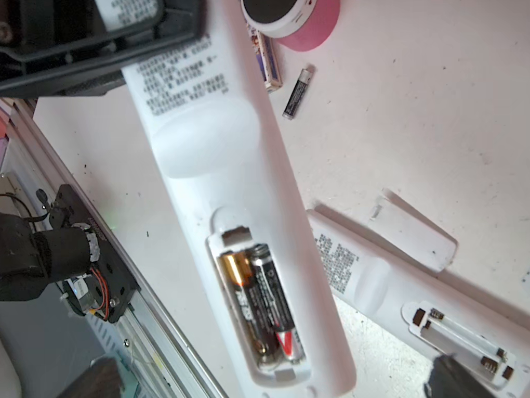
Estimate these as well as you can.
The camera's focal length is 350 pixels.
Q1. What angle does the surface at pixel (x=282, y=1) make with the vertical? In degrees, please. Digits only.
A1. 88

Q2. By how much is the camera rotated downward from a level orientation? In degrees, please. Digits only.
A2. 56

